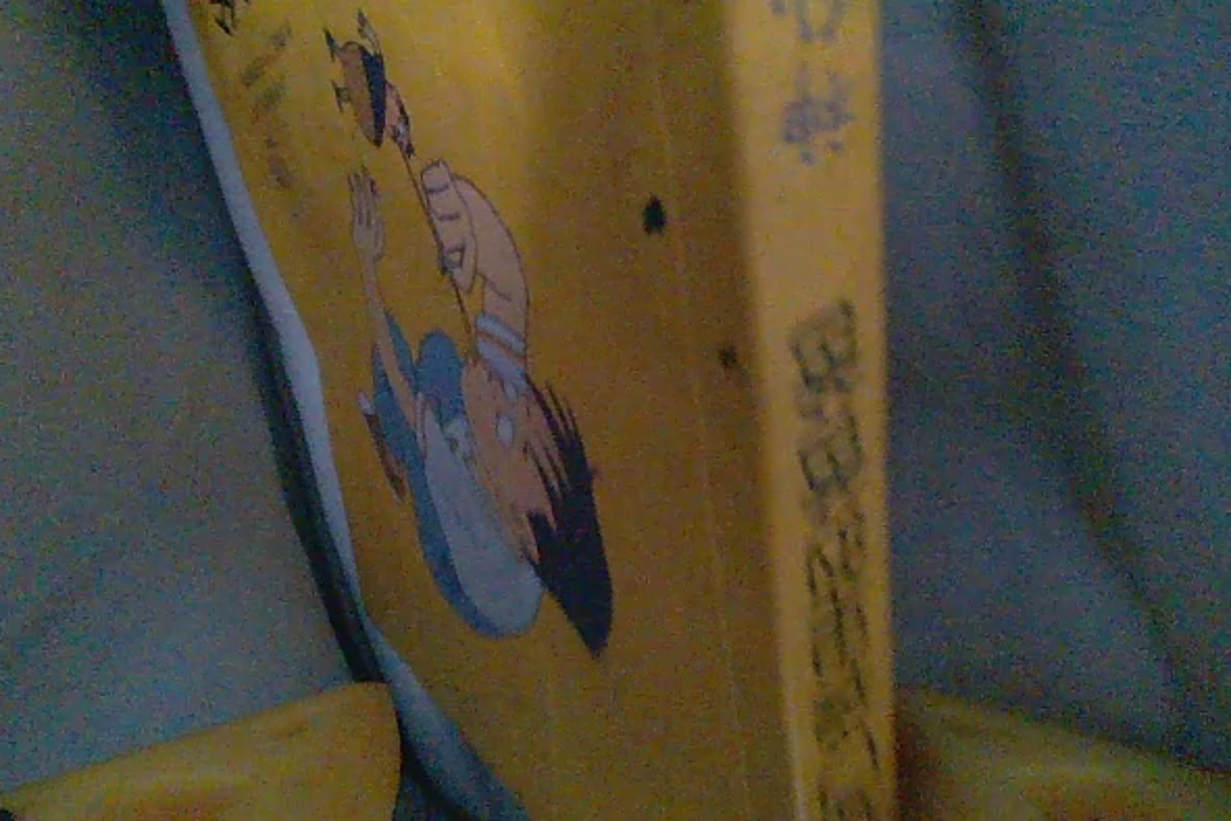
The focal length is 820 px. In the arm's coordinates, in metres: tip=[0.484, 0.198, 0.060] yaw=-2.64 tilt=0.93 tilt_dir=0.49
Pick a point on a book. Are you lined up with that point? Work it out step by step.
Book: at (586, 326)
Where the gripper would land, going straight down: (630, 727)
Gap right in the picture ≈ 0.002 m
Gap up in the picture ≈ 0.050 m
Picture right, in the arm's axes = (cos(yaw), sin(yaw)) = (cos(-2.64), sin(-2.64)) = (-0.877, -0.481)
Picture up, in the arm's axes = (-sin(yaw), cos(yaw)) = (0.481, -0.877)
Move = gap right × picture right + gap up × picture up = 0.002 × (-0.877, -0.481) + 0.050 × (0.481, -0.877) = (0.022, -0.045) m
Goal = tip + move = (0.484, 0.198) + (0.022, -0.045) = (0.506, 0.153) m
Length of the move = √(0.022² + (-0.045)²) = 0.050 m
Lined up (within 0.02 m)? 0.050 ≥ 0.02, so no
